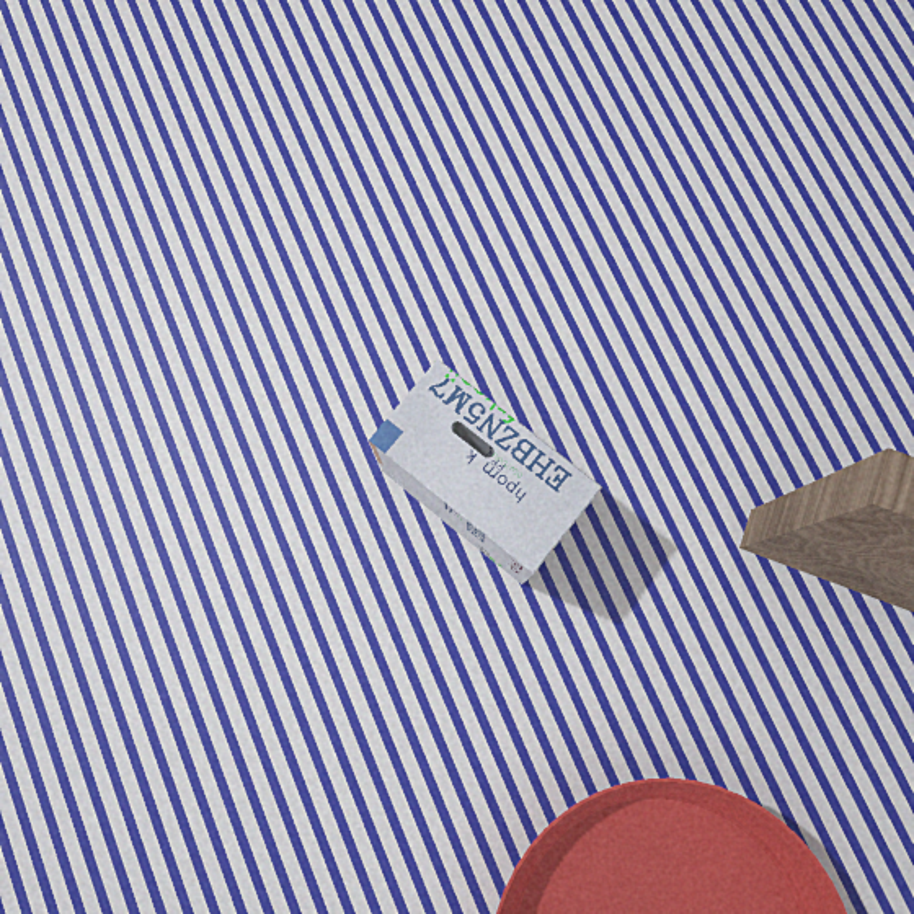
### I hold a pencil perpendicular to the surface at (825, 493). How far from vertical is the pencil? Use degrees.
90°.

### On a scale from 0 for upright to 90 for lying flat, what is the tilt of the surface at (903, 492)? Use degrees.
90°.

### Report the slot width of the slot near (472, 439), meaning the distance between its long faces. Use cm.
0.4 cm.

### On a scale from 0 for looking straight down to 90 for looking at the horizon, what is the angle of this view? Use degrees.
12°.

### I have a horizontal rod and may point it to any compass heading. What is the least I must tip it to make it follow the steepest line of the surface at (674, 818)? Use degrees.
0°.

